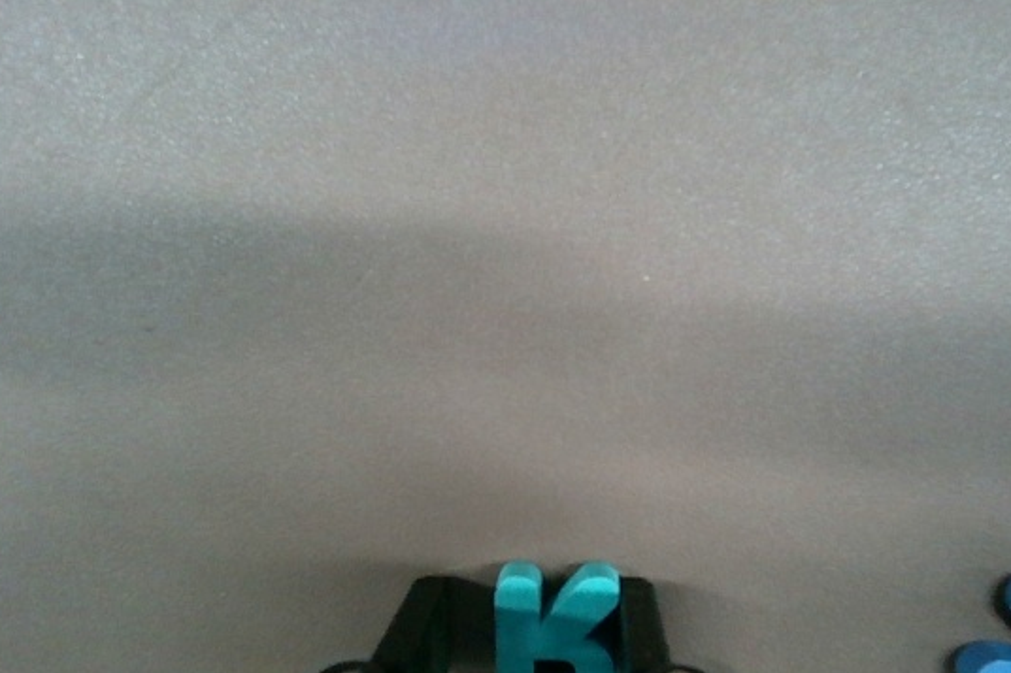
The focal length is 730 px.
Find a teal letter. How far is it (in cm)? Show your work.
Position in the image: (557, 645)
Edge pixels: (495, 643), (600, 643)
Apparent size = 600 - 495 = 105 px
Physical size: about 2.1 cm
Depth = focal length * physical size / apparent size = 730 * 2.1 / 105 = 14.6 cm
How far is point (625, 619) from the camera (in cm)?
14.2
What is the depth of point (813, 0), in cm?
13.1
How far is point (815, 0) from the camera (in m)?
0.131
